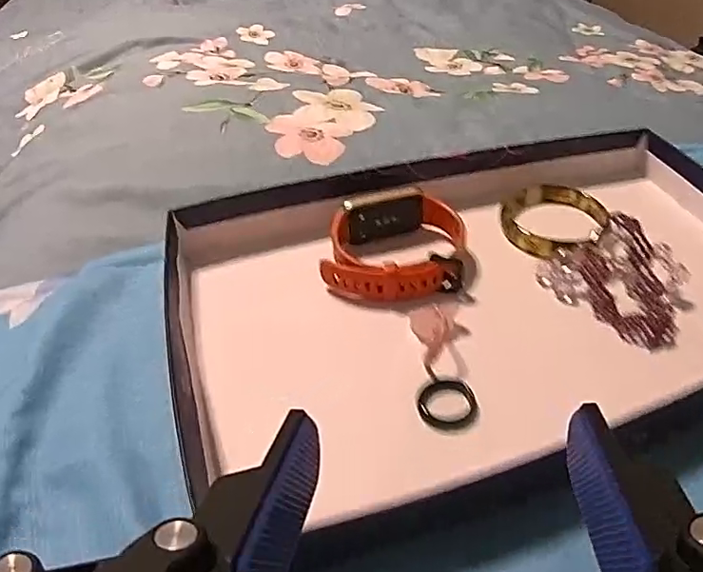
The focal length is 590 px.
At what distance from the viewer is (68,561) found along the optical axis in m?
0.17

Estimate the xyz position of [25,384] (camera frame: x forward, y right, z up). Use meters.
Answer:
(0.232, -0.148, -0.044)

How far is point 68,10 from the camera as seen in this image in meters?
1.21

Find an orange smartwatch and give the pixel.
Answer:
(394,252)

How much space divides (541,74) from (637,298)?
594 millimetres

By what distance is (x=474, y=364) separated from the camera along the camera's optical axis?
23.7 centimetres

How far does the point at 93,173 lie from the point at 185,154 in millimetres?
87

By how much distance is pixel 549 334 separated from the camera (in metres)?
0.25

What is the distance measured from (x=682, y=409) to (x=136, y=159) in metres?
0.47

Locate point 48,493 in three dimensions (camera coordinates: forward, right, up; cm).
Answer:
(19.4, -12.0, -7.9)

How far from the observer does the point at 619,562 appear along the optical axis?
7.6 cm

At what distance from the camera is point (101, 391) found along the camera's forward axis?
233 millimetres

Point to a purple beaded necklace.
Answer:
[627,286]

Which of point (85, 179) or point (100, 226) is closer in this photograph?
point (100, 226)

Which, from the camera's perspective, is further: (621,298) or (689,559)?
(621,298)

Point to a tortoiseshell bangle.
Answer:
(556,224)

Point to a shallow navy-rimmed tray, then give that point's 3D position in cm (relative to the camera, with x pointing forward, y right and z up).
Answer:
(189,362), at (22.4, -6.4, -3.0)

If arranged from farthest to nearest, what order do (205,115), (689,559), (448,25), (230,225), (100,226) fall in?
(448,25)
(205,115)
(100,226)
(230,225)
(689,559)

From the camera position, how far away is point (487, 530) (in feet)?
0.59

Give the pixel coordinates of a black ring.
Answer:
[448,406]

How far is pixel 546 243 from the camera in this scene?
0.28m

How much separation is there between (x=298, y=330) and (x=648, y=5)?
242.2cm
